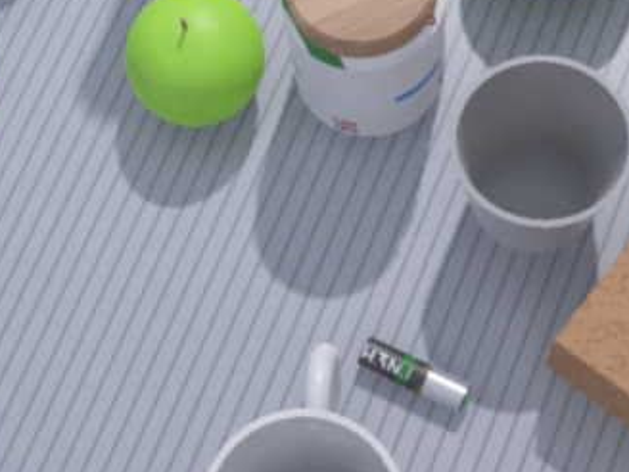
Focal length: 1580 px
Please tell me the depth of the point at (342, 467) as seen from the camera. A rough figure will do. Reply in plain English.
Answer:
I'd say 28 inches.
Please tell me the depth of the point at (399, 14) as seen from the camera. A rough figure will do. Reply in plain English.
Answer:
It's 26 inches away.
How much distance separates the camera from the jar at (365, 22)? A rough figure will do. Reply in plain English.
Answer:
I'd estimate 26 inches.
What's the distance to the point at (185, 235) from the camera position? A rough figure will do. Reply in plain English.
Answer:
The point at (185, 235) sits about 30 inches away.
